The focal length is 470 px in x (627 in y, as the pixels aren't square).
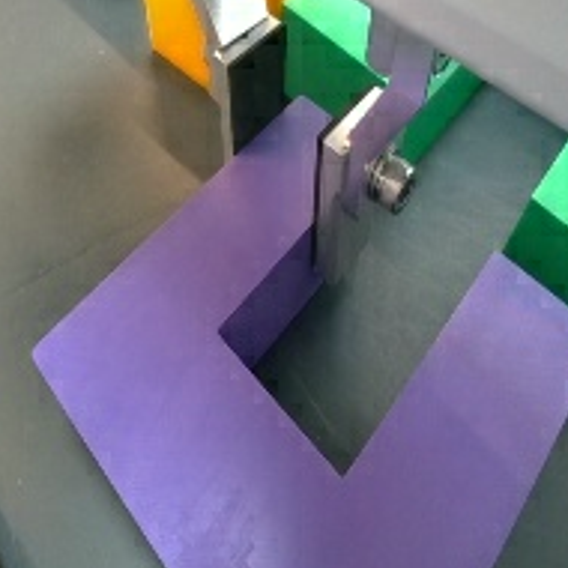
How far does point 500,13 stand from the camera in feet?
0.206

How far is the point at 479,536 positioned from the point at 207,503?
0.061 metres

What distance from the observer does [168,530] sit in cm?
10.3

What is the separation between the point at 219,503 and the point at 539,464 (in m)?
0.076

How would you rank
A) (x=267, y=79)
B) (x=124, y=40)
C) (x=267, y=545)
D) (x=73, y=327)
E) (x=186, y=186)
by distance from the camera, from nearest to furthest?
1. (x=267, y=545)
2. (x=73, y=327)
3. (x=267, y=79)
4. (x=186, y=186)
5. (x=124, y=40)

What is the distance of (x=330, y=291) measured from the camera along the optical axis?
0.514 ft

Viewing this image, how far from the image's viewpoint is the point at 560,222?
135 mm

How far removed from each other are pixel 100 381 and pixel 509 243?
0.415 ft

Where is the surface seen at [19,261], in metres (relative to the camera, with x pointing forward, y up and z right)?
(0.157, 0.006, -0.091)

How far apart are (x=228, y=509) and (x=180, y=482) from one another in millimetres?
12

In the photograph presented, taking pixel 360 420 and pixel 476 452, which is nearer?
pixel 476 452

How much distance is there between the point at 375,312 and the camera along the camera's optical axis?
0.154 m

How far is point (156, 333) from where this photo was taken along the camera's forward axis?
0.412ft

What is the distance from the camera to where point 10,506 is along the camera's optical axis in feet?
0.403

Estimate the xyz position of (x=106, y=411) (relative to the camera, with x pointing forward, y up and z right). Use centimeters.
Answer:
(11.5, -2.4, -4.5)

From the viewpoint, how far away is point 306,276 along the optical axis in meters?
0.147

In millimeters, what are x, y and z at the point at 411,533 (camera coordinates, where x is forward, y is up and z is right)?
(103, -42, 28)

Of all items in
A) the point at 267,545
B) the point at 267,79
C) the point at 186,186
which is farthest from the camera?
the point at 186,186

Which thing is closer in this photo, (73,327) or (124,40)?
(73,327)

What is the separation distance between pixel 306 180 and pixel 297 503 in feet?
0.251

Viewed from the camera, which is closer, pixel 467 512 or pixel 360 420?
pixel 467 512

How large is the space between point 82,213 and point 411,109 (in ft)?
0.379

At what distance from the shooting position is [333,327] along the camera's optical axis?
0.151 meters
